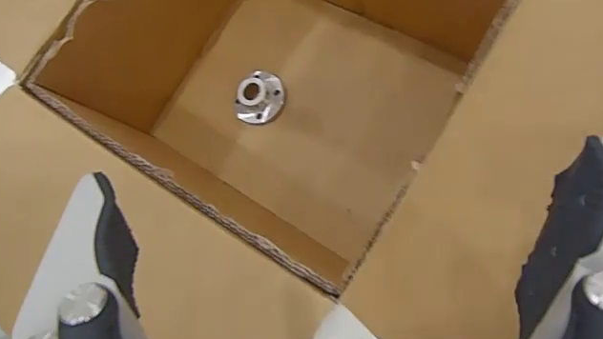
the round metal flange at 259,95 real width = 4.7 cm
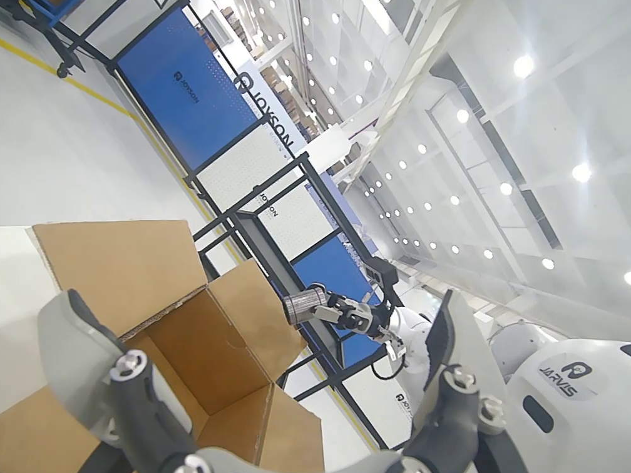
the white label at 568,374 real width = 8.3 cm
